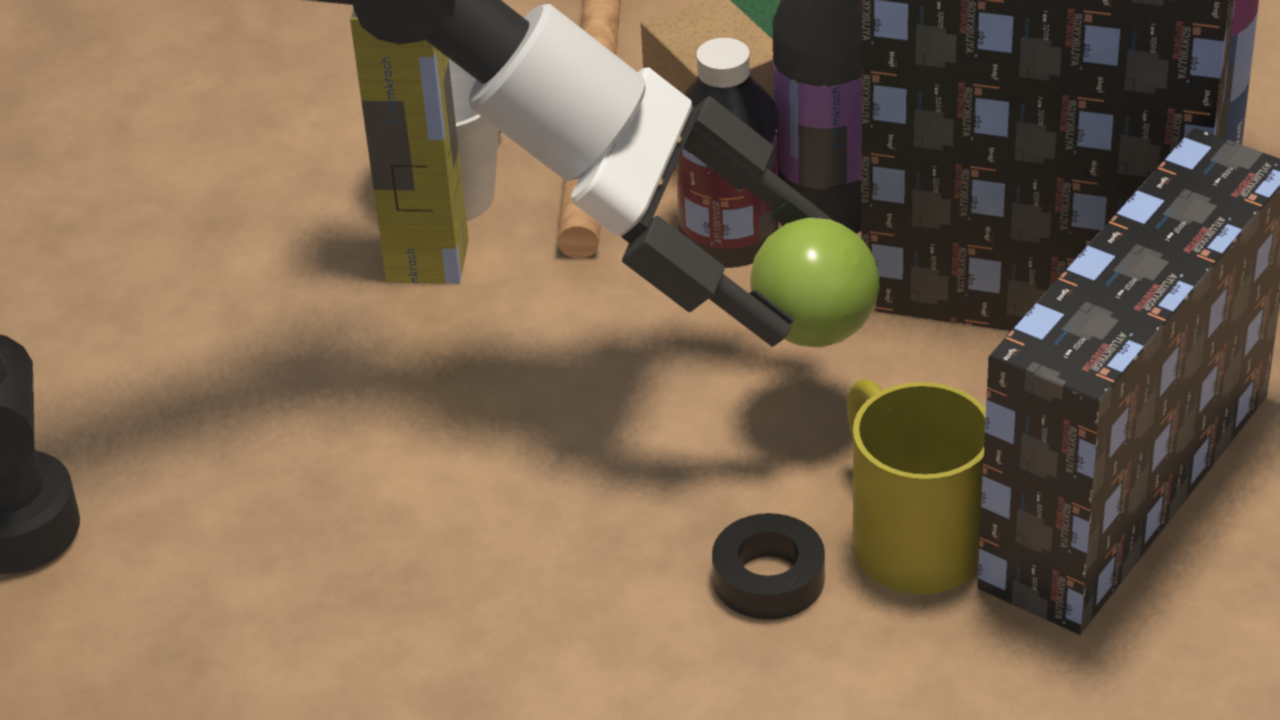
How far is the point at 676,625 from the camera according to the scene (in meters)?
1.50

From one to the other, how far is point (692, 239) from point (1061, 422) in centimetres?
37.3

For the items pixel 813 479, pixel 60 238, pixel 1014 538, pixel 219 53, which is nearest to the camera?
pixel 1014 538

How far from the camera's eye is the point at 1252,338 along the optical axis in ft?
5.05

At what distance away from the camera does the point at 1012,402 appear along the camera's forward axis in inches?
55.26

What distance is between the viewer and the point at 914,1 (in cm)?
151.9

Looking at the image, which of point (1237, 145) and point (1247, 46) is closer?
point (1237, 145)

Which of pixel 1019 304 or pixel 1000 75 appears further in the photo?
pixel 1019 304

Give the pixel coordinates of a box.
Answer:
(1129, 380)

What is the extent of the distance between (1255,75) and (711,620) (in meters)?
0.58

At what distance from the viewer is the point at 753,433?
1601 mm

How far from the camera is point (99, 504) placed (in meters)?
1.58

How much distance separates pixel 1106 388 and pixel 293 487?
46.9 cm

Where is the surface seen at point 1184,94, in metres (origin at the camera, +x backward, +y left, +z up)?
(-1.512, -0.287, 0.140)

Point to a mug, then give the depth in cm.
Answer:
(910, 510), 146.4 cm

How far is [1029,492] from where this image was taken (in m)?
1.44

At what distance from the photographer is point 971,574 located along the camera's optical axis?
1509mm

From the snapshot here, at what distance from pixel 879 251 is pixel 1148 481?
240 mm

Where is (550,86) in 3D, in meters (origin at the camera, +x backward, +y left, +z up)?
(-1.466, 0.046, 0.140)
